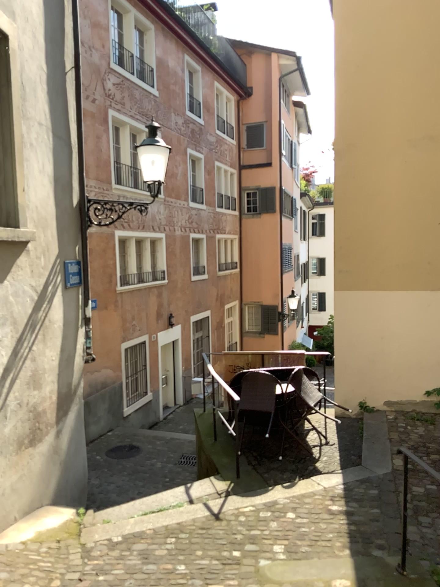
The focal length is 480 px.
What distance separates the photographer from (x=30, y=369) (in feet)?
14.9

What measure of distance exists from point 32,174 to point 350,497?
13.8 feet

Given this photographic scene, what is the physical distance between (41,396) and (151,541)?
6.43 ft

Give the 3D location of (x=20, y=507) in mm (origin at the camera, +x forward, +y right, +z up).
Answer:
(4363, -1814, -1946)

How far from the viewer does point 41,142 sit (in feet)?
15.6

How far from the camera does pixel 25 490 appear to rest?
176 inches

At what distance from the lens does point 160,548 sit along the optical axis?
140 inches

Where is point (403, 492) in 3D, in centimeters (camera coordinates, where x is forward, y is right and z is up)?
(317, 120, -132)

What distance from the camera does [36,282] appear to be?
4.68m

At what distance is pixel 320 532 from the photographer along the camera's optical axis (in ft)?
12.5

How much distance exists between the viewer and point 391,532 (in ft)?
12.2

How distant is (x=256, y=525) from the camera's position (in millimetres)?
4059

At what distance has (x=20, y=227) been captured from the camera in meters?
4.30

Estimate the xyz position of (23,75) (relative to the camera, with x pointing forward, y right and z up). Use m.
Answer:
(4.28, -1.76, 1.92)
